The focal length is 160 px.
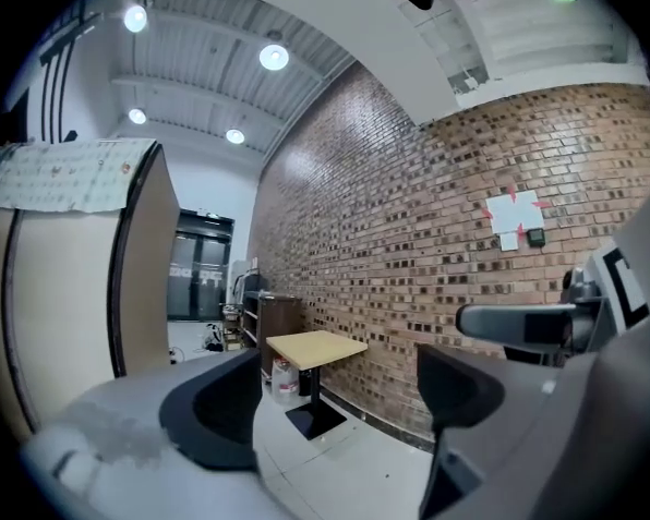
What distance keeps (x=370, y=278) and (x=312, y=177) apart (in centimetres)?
179.6

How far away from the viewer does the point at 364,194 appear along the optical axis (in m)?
1.431

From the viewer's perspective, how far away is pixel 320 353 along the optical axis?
1.001 meters

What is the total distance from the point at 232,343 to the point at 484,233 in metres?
3.481

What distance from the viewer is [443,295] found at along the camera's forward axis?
2.678 feet

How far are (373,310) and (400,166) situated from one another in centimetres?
117.7

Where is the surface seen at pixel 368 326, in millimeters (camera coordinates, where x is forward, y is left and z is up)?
(1216, -336, -528)

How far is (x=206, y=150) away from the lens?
4256 millimetres

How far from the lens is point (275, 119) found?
156.87 inches

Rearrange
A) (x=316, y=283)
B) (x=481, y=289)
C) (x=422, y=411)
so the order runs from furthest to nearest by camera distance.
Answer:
(x=316, y=283) > (x=422, y=411) > (x=481, y=289)

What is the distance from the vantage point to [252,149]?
17.046 ft

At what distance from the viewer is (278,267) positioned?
2.776m

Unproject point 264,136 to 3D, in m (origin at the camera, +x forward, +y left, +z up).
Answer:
(4.621, 2.039, 4.025)

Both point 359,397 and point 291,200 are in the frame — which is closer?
point 359,397

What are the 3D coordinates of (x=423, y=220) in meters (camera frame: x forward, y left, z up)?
(0.974, -0.652, 0.268)

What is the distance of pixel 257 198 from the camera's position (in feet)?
16.584

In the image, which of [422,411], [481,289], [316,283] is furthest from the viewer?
[316,283]

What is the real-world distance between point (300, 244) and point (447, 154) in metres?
1.904

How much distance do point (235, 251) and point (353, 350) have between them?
479.1 centimetres

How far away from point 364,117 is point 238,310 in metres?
3.584

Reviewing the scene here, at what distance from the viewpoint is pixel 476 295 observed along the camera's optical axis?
0.669 meters

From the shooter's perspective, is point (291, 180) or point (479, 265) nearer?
point (479, 265)

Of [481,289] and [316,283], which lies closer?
[481,289]
